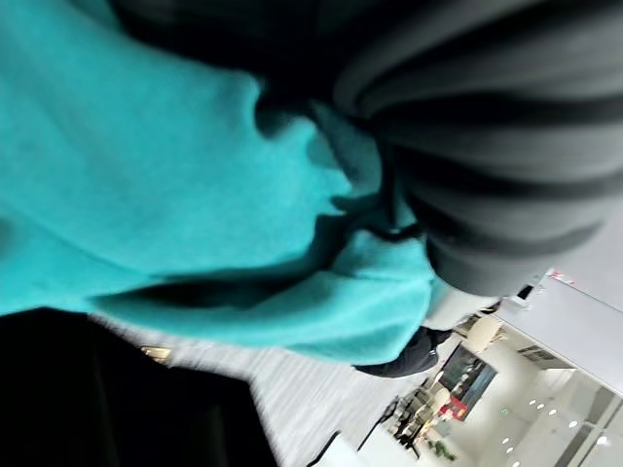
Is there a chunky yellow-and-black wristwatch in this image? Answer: no
Find the teal cloth and give the pixel. Answer: (147, 175)
What's the distance from my viewpoint to the surface at (513, 157)? Answer: about 6.5 cm
How far back from the lens is the surface at (448, 300)? Answer: about 11.6 cm
